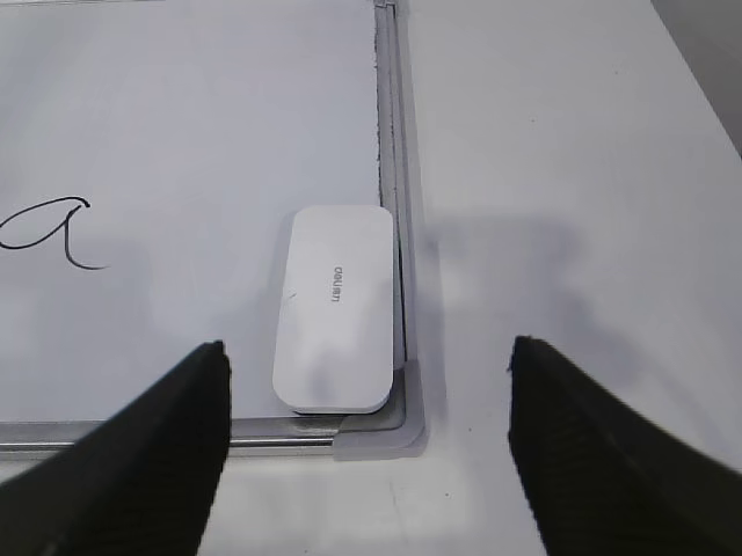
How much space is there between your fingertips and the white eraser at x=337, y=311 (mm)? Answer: Something like 185mm.
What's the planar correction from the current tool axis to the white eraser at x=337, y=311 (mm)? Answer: Move 13mm left and 79mm down.
